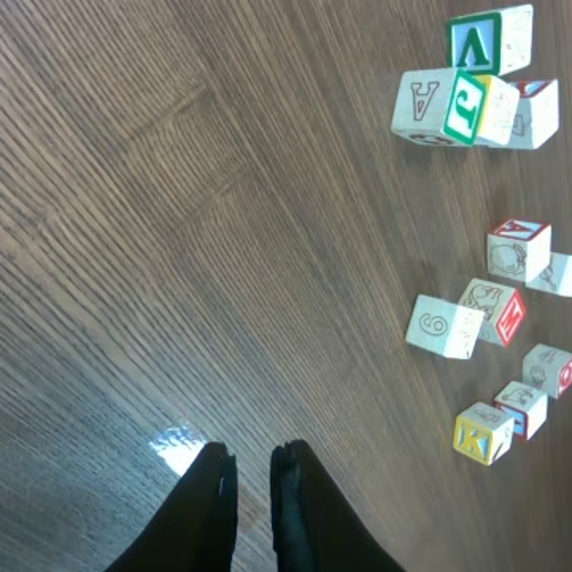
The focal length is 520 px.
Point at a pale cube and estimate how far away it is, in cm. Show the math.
Pixel: (550, 363)
Edges: (539, 389), (558, 350)
Size in pixels = √((558 - 539)² + (389 - 350)²) = 43 px
Physical size ≈ 3.6 cm
Distance = focal length × physical size / size in pixels = 520 × 3.6 / 43 = 43.5 cm
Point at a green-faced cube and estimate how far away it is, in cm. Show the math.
Pixel: (490, 34)
Edges: (451, 43), (531, 39)
Size in pixels = √((531 - 451)² + (43 - 39)²) = 80 px
Physical size ≈ 4.1 cm
Distance = focal length × physical size / size in pixels = 520 × 4.1 / 80 = 26.6 cm
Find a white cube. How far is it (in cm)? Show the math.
Pixel: (444, 326)
Edges: (412, 319), (476, 337)
Size in pixels = √((476 - 412)² + (337 - 319)²) = 66 px
Physical size ≈ 3.7 cm
Distance = focal length × physical size / size in pixels = 520 × 3.7 / 66 = 29.2 cm
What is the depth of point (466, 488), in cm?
42.2
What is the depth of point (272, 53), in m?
0.204
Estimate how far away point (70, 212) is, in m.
0.170
